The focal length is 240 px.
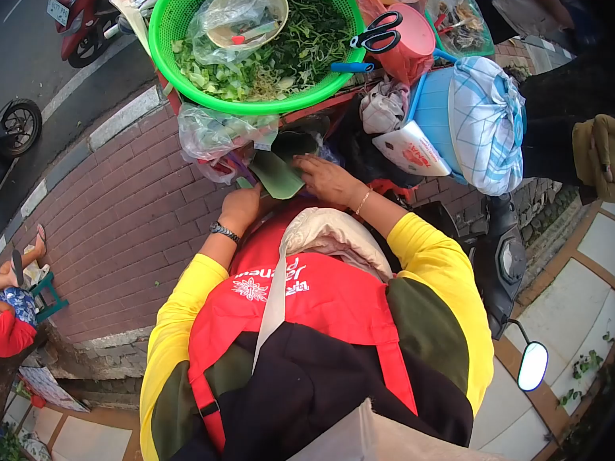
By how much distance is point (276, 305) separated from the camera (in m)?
0.27

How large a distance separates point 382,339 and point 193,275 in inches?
13.38

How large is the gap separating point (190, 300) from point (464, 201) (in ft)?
5.91

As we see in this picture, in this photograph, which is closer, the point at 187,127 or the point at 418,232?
the point at 187,127

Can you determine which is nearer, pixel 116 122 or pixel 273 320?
pixel 273 320

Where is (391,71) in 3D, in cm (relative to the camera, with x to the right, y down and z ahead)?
(18.5, -32.9, 40.7)

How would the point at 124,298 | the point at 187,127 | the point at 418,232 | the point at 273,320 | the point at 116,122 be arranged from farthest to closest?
the point at 124,298 → the point at 116,122 → the point at 418,232 → the point at 187,127 → the point at 273,320

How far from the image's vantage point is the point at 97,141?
1020 mm

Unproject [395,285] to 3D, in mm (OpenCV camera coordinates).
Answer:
(100, 61, 258)

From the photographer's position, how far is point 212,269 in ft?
1.34

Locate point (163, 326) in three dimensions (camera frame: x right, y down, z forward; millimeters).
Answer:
(-224, 154, 316)

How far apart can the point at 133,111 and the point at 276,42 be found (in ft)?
3.91

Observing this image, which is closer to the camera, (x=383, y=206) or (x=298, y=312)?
(x=298, y=312)

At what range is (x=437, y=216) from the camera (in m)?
0.96

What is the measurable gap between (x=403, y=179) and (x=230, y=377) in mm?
698

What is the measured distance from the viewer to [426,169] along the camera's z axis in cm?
45.0

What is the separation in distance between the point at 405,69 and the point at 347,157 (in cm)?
28.0

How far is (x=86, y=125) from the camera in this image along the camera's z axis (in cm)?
109.4

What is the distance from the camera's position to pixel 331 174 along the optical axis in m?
0.47

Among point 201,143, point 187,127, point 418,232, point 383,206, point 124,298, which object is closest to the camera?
point 187,127

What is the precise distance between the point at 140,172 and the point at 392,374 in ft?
4.87

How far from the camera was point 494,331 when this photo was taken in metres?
0.47

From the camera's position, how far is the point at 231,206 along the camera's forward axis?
48.6 centimetres
